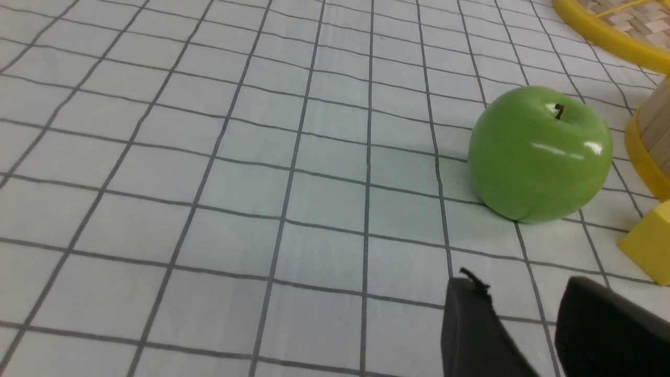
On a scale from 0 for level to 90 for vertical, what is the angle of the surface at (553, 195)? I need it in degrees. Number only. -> 80
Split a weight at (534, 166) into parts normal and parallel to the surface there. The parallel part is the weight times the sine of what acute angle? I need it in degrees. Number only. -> 83
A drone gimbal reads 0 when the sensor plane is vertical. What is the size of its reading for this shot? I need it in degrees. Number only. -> 43
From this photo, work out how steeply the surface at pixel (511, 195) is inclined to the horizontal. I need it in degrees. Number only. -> 73
